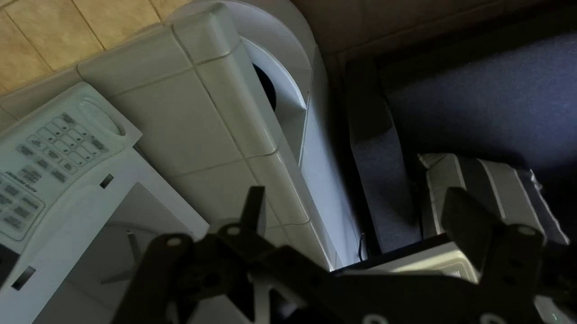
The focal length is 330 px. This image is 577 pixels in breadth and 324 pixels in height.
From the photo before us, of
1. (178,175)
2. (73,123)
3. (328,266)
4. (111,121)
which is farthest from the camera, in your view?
(328,266)

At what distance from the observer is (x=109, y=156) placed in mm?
419

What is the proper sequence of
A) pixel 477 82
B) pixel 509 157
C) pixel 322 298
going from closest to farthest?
1. pixel 322 298
2. pixel 477 82
3. pixel 509 157

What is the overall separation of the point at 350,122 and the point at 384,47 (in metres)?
0.57

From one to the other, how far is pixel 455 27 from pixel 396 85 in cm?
50.6

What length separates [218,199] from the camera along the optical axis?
0.56m

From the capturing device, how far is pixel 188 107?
461mm

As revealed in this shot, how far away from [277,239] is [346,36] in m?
0.97

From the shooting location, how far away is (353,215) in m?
1.05

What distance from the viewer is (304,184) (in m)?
0.56

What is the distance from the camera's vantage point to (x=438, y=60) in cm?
94.8

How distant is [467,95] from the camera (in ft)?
3.01

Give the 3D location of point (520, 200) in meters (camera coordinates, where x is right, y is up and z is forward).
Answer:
(0.603, -0.098, 0.869)

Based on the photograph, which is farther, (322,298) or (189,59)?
(189,59)

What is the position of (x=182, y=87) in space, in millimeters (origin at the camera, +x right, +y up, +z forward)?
(-145, 103, 444)

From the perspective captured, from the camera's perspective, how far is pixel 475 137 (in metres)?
0.97

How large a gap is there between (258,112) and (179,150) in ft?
0.49

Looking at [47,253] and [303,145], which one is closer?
[47,253]

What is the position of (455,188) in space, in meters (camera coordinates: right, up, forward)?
(0.075, -0.012, 0.151)

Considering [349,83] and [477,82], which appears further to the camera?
[349,83]

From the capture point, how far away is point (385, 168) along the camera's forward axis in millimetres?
843

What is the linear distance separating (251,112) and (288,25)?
2.097 ft

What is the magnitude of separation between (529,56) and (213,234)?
1002 mm
